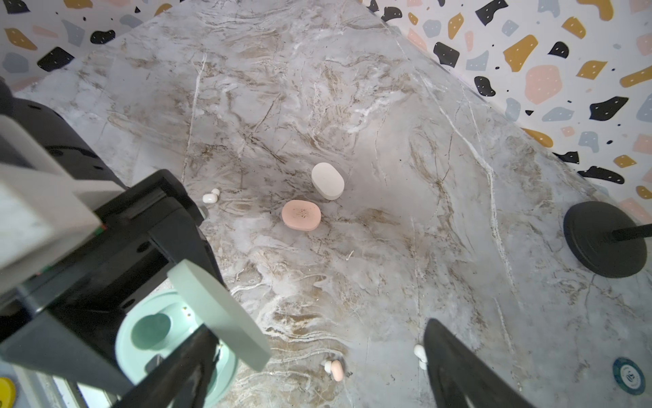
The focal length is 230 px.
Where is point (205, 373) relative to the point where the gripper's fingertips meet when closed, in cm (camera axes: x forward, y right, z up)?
(-1.0, -4.2, -0.9)

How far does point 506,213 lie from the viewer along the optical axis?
38.2cm

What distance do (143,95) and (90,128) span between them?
10.2 centimetres

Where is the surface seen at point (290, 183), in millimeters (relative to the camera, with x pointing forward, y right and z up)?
(384, -53, 29)

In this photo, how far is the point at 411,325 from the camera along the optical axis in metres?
0.325

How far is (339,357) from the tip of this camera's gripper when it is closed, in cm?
26.2

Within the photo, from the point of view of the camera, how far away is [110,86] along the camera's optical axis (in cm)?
43.0

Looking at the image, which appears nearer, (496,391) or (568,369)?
(496,391)

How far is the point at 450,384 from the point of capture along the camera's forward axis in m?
0.079

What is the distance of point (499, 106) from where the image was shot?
1.529 ft

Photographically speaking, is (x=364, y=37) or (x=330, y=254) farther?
(x=364, y=37)

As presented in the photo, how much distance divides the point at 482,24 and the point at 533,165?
25.3cm

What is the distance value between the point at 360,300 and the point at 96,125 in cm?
53.0

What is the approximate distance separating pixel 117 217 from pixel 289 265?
0.246 meters

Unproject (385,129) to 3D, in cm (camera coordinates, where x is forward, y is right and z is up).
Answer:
(42.3, 11.9, 12.5)

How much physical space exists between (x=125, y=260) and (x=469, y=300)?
15.90 inches

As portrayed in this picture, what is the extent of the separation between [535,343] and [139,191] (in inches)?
19.34

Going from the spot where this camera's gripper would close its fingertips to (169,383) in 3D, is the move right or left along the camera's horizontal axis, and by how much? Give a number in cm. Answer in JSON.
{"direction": "left", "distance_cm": 4.2}

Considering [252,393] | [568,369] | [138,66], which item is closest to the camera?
[252,393]

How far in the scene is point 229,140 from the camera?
0.404m

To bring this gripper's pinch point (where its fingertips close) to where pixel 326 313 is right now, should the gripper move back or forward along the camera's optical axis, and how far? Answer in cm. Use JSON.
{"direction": "forward", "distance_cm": 23.1}

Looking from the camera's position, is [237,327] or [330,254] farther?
[330,254]

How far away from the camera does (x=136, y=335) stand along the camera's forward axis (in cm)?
10.3

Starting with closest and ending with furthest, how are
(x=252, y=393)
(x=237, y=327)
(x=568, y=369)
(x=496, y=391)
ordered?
(x=496, y=391)
(x=237, y=327)
(x=252, y=393)
(x=568, y=369)

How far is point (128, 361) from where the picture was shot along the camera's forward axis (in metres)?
0.100

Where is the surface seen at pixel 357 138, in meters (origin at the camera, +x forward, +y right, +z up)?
(0.415, 0.065, 0.107)

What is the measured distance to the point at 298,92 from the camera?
0.442 meters
